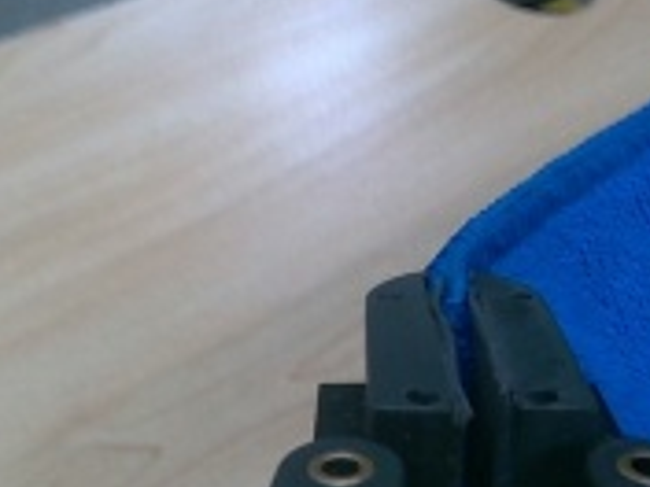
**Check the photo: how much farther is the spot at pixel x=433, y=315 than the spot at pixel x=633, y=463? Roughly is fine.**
3 centimetres.

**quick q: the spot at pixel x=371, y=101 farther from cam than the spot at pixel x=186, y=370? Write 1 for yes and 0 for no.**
1

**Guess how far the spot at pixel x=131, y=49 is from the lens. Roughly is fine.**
31 centimetres.

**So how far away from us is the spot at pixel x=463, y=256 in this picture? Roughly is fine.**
11 centimetres.

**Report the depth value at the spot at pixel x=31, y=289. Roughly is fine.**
23 centimetres.

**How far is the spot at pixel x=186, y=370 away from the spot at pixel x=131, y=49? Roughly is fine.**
15 centimetres.

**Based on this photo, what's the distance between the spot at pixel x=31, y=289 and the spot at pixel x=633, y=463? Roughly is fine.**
20 centimetres.

